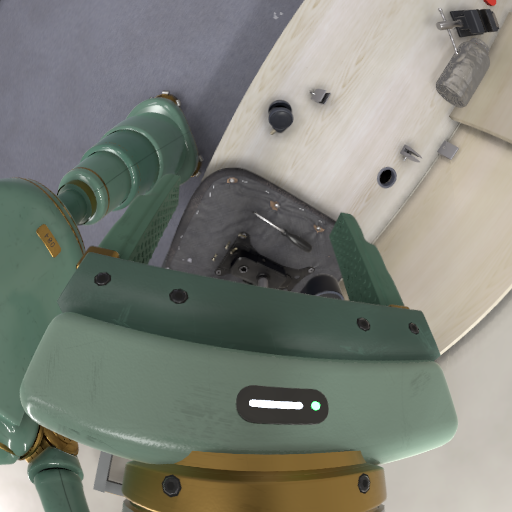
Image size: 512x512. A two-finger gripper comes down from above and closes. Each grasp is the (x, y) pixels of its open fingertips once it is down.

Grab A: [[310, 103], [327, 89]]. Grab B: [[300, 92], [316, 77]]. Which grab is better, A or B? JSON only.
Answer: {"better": "A", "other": "misses"}

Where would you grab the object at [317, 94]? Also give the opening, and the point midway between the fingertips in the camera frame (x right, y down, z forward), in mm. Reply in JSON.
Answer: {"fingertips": [[310, 86], [326, 103]], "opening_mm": 59, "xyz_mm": [152, -392, 528]}

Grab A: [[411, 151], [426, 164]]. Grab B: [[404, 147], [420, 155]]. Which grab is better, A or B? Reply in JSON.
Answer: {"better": "B", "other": "finger_hits_object"}

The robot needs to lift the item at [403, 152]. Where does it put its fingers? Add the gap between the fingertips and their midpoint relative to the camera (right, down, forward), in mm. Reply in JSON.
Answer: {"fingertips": [[407, 161], [413, 145]], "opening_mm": 52, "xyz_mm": [445, -294, 605]}

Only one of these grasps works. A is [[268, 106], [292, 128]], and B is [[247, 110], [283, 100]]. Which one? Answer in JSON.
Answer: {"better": "A", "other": "slips"}

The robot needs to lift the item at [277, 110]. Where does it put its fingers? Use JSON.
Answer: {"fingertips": [[270, 130], [290, 107]]}

